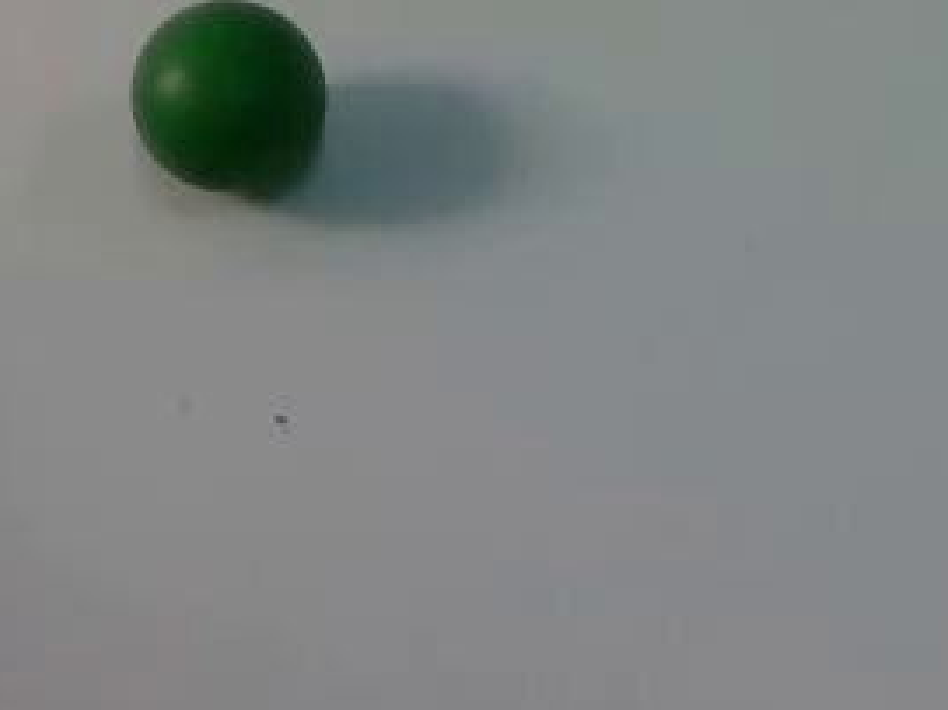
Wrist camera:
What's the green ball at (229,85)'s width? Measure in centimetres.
4.0
